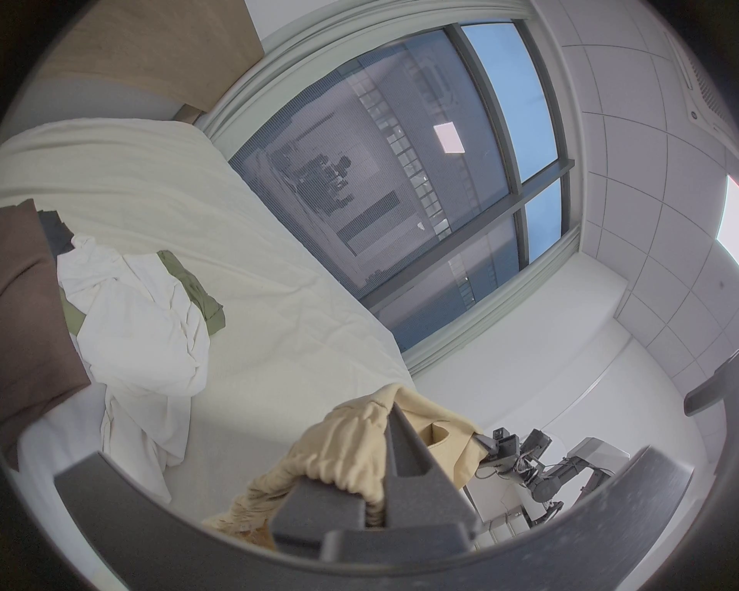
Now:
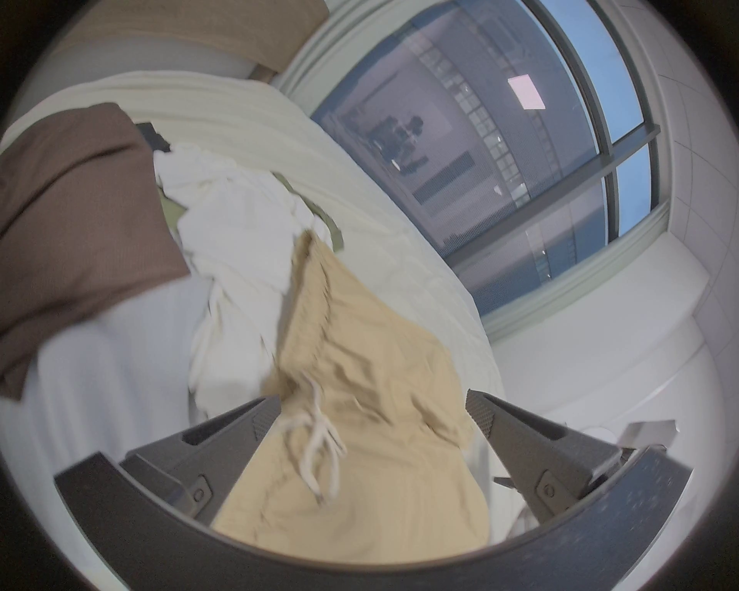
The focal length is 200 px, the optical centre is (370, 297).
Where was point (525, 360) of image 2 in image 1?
[457, 382]
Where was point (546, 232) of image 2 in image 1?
[466, 265]
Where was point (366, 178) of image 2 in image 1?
[284, 223]
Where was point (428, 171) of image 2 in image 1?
[351, 211]
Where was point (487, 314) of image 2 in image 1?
[413, 346]
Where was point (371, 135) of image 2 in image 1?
[299, 174]
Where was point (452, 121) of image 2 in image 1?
[375, 164]
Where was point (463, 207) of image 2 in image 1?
[385, 245]
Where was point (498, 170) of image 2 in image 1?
[422, 207]
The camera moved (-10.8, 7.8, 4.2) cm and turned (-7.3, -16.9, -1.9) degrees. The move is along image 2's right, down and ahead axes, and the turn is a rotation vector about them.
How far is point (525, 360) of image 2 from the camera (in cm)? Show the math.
In image 1: (457, 382)
Lens distortion: too large to triangulate
Estimated depth ≈ 158.7 cm
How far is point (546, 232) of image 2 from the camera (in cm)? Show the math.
In image 1: (466, 265)
Lens distortion: too large to triangulate
Estimated depth ≈ 117.5 cm
